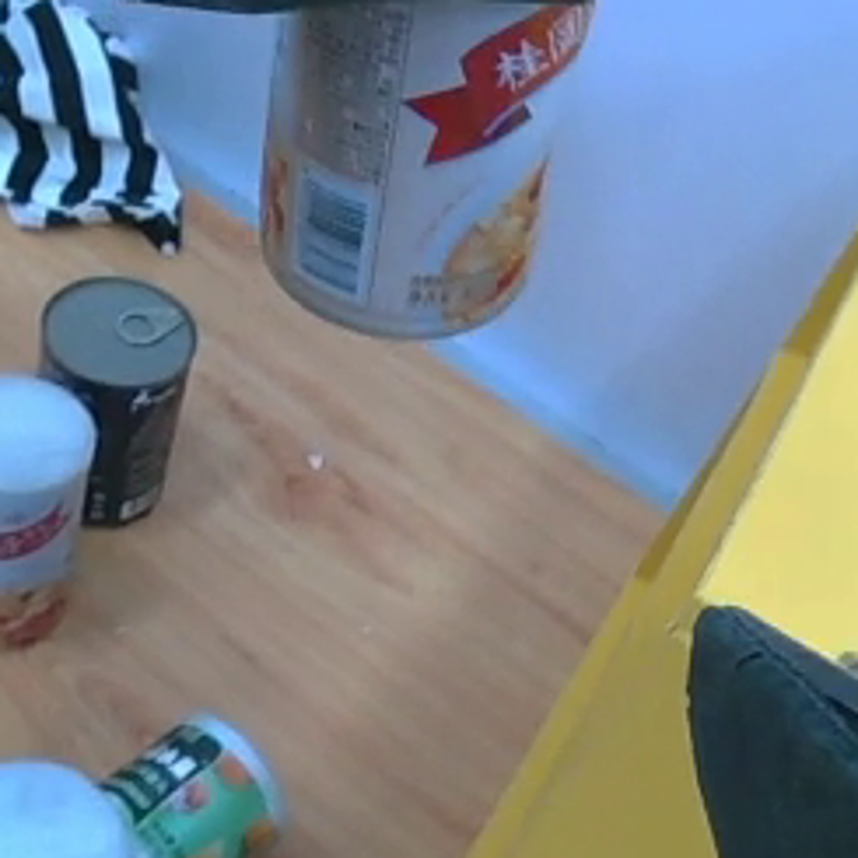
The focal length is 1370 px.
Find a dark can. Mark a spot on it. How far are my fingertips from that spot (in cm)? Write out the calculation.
Where the fingertips would meet: at (287, 640), depth: about 14.9 cm
Dark can: at (117, 393), depth: about 63.2 cm
Forward = object depth - fingertip depth = 63.2 - 14.9 = 48.3 cm
Right of the fingertips: about -10.0 cm
Down from the fingertips: about -5.0 cm
Total distance = sqrt(forward^2 + right^2 + down^2) = sqrt(48.3^2 + (-10.0)^2 + (-5.0)^2) = 49.6 cm
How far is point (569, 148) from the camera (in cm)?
77.3
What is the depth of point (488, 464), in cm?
80.7
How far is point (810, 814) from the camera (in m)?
0.11
